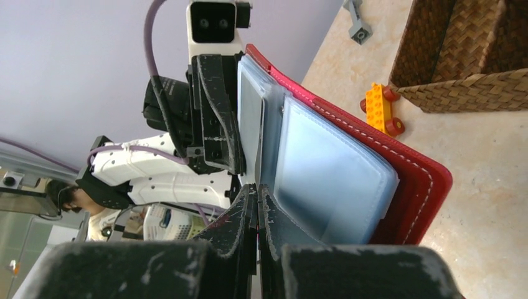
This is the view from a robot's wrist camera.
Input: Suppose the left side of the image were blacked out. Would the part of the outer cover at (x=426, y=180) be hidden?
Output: No
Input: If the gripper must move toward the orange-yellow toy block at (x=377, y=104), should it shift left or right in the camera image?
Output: Right
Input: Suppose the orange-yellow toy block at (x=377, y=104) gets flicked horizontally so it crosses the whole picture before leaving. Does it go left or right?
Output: Left
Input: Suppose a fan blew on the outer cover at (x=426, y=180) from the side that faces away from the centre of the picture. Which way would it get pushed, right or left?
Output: Left
